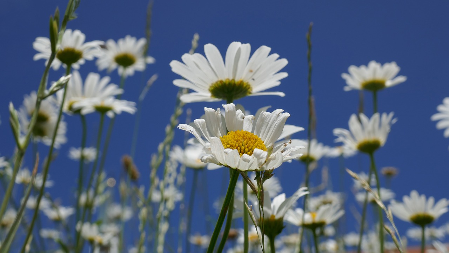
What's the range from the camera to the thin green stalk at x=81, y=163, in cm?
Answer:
It's 38.7 cm away.
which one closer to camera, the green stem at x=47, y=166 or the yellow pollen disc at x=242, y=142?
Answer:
Closer: the yellow pollen disc
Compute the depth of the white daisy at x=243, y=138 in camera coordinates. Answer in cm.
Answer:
Somewhere near 21.1 cm.
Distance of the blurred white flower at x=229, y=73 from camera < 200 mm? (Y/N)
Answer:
N
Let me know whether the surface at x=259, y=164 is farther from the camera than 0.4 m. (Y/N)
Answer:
N
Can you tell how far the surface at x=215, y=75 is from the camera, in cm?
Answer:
27.3 cm or so.
